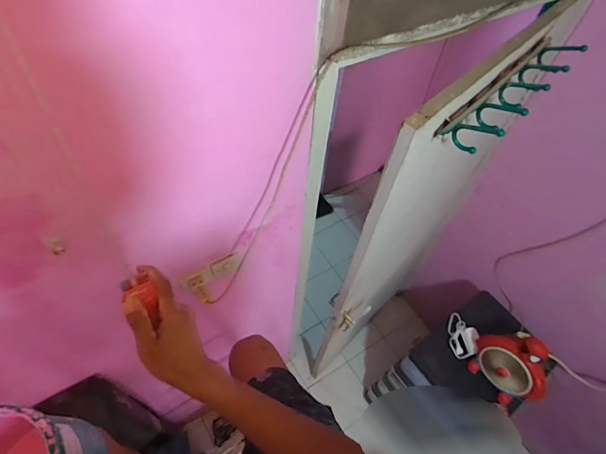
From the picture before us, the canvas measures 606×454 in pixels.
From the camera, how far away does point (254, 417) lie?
41.2cm

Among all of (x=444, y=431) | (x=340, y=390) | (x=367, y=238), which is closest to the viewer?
(x=367, y=238)

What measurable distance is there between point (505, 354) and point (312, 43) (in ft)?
4.148

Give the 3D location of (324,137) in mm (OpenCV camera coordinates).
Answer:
(49, -205, 880)

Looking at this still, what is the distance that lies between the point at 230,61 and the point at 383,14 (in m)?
0.302

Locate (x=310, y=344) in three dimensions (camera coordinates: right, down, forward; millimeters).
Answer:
(51, 760, 2470)

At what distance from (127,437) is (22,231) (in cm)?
107.4

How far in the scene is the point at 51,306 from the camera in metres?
0.816

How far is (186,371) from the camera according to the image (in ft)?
1.340

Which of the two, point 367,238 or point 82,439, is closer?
point 82,439

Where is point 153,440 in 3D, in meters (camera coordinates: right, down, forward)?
(-0.578, 0.826, 1.485)

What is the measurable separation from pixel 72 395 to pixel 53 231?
66.2cm

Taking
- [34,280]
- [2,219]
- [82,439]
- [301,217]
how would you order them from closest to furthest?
1. [82,439]
2. [2,219]
3. [34,280]
4. [301,217]

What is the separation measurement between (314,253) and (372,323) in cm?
63.2

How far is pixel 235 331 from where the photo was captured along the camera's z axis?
1488 mm

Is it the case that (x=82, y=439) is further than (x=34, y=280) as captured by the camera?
No

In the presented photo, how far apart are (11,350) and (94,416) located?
395mm

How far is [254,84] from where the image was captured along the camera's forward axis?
713 mm

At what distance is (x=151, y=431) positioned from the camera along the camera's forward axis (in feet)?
4.844

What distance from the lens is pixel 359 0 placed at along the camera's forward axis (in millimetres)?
663

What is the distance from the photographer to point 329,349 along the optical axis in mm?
2466

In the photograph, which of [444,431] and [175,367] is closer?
[175,367]

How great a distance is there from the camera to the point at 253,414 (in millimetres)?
412
